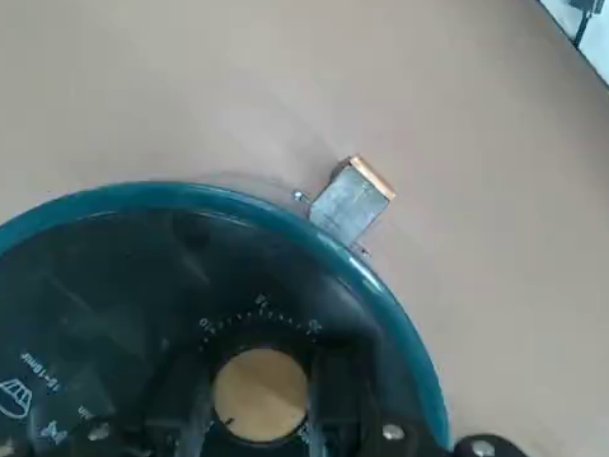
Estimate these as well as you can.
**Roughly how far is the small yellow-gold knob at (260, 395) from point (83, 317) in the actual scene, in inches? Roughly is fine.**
3 inches

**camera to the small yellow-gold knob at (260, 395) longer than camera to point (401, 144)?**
nope

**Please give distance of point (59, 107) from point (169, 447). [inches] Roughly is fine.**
15 inches

